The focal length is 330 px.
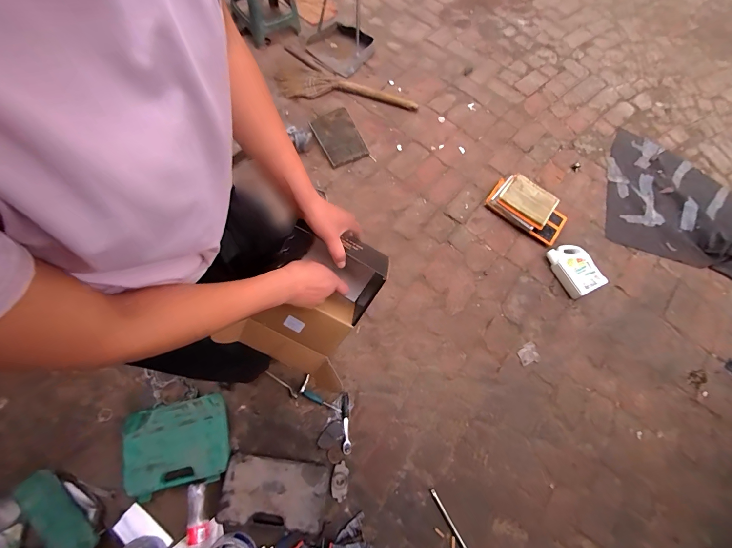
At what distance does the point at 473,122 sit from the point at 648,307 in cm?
123.3

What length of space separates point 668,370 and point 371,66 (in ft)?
6.729

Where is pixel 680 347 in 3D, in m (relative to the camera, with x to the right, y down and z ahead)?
(1.316, 0.309, 1.390)

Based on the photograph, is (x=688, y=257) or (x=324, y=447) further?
(x=688, y=257)

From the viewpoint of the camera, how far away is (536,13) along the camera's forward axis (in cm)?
213.9

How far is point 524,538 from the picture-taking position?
1106 mm

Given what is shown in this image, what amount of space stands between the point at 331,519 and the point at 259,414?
414mm

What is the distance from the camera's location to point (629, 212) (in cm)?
167.9

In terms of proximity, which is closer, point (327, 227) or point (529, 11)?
point (327, 227)

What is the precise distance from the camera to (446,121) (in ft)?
5.861

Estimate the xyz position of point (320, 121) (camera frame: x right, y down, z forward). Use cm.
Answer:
(-22.3, -74.9, 162.7)

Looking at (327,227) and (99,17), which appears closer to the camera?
(99,17)

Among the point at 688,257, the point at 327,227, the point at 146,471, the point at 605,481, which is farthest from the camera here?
the point at 688,257

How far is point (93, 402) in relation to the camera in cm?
113.3

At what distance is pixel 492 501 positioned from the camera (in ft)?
3.730

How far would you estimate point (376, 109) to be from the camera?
1.778m

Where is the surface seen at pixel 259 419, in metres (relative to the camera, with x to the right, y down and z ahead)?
(-0.378, 0.517, 1.182)

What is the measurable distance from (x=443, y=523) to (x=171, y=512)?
34.89 inches

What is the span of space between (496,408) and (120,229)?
4.369 feet

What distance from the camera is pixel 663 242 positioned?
1589 mm

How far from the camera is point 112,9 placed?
0.174 meters

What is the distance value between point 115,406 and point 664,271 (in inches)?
92.38

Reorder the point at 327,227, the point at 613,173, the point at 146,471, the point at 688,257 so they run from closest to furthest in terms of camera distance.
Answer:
the point at 327,227
the point at 146,471
the point at 688,257
the point at 613,173
